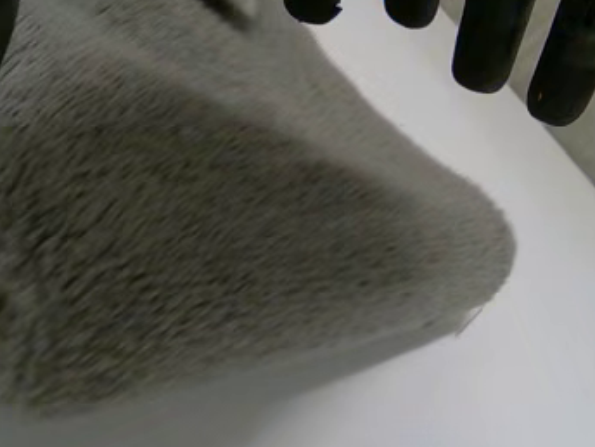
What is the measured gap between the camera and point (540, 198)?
1.726 ft

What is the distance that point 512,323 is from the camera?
0.390 m

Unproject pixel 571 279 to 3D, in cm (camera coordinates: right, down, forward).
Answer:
(18.8, 3.9, 46.9)

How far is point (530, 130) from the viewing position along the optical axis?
604 mm

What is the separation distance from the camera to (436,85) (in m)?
0.542

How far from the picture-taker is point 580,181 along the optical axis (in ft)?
1.976

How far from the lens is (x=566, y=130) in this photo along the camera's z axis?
628mm

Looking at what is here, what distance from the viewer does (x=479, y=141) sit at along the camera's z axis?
522mm

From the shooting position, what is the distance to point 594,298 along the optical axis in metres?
0.473

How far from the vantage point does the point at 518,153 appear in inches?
21.77
